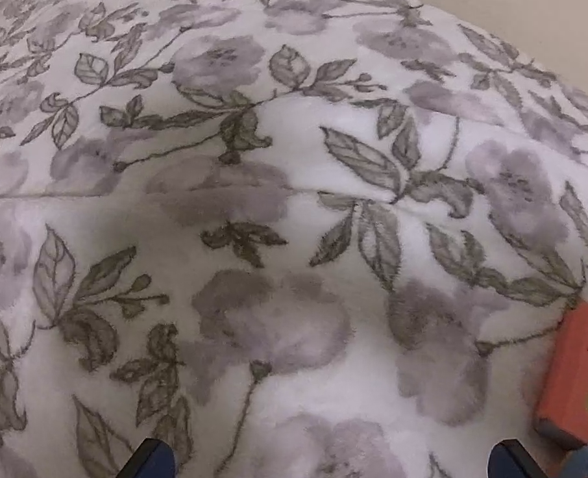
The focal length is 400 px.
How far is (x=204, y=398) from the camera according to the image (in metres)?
0.149

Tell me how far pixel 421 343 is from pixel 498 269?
2.40 inches

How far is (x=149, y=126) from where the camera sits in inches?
8.71

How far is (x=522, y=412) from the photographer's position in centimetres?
14.9

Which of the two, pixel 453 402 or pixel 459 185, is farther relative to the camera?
pixel 459 185

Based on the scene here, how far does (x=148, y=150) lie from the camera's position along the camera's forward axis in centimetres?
21.1

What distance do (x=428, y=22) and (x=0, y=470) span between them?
16.48 inches

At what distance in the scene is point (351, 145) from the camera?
21.6 cm

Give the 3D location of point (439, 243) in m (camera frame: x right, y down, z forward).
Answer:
(0.071, 0.001, 0.187)

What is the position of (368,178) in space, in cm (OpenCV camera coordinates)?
(3.8, -3.2, 20.4)

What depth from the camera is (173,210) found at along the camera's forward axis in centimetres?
18.4

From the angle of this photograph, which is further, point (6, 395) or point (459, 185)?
point (459, 185)

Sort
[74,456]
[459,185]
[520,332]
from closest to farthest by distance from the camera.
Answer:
[74,456]
[520,332]
[459,185]

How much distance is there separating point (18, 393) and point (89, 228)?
0.286ft

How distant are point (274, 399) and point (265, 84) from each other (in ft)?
0.611

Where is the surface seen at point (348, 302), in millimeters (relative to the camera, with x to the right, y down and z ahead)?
(24, 28, 172)

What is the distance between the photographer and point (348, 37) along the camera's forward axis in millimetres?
273

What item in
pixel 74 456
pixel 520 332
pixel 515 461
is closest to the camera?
pixel 515 461

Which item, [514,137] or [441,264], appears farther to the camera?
[514,137]

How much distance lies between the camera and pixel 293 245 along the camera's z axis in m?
0.184

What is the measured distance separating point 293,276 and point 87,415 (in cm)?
11.0

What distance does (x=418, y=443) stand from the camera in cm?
14.3
